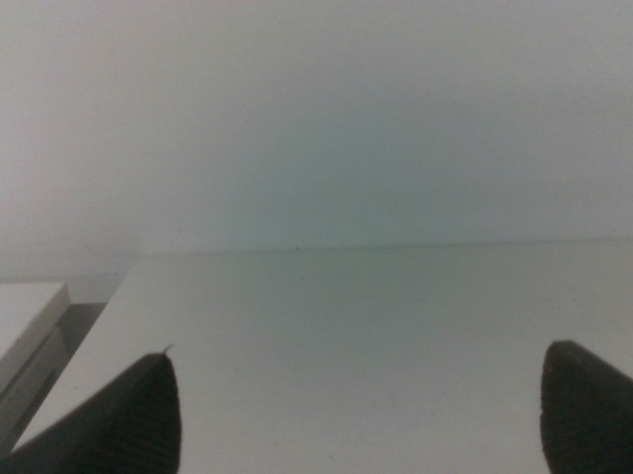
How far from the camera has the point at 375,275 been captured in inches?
23.65

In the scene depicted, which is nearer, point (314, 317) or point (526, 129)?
point (314, 317)

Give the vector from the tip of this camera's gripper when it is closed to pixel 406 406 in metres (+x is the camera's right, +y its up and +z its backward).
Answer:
(0.053, -0.089, -0.296)

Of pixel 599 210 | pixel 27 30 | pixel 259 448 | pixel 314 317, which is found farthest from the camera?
pixel 599 210

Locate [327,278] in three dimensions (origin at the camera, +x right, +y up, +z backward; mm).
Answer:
(11, -42, -601)

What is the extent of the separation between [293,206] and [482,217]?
206mm

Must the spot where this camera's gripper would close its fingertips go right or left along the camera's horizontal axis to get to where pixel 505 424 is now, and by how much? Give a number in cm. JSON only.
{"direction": "right", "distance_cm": 11.6}

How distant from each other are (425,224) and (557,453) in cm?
54.9

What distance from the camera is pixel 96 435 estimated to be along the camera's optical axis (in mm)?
88

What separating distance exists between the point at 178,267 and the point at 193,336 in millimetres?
144

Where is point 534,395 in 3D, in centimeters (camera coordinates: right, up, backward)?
(15.5, -11.3, -41.6)

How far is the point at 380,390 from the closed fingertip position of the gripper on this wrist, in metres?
0.328

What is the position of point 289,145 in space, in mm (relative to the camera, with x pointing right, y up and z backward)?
(-28, 95, -618)

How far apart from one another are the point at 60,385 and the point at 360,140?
13.89 inches

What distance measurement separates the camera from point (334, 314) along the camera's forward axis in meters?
0.537

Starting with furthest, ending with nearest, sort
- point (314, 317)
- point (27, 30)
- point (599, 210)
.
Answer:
point (599, 210), point (27, 30), point (314, 317)

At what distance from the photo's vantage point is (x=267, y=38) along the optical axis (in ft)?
1.888

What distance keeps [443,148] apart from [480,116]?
48 mm

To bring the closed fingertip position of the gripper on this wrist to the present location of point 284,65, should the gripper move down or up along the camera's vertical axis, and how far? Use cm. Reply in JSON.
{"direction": "up", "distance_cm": 19.7}

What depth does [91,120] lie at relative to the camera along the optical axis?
61.4 cm

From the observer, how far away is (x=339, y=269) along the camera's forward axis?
0.618m

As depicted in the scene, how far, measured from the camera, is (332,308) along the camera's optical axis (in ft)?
1.786

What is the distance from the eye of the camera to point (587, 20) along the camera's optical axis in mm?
557

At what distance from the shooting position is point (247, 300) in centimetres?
57.1

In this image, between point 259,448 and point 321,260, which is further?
point 321,260

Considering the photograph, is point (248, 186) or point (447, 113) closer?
point (447, 113)
